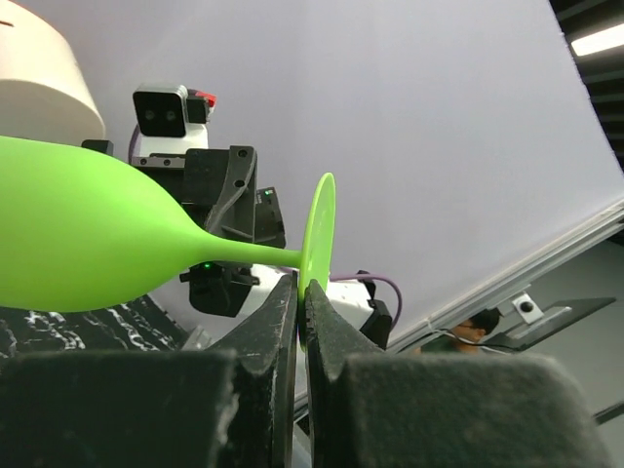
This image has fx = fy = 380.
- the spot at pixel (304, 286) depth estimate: 132 millimetres
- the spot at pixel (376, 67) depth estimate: 705 millimetres
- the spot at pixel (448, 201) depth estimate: 771 millimetres
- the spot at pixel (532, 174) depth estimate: 743 millimetres
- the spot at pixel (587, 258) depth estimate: 3486 millimetres
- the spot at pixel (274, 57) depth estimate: 715 millimetres
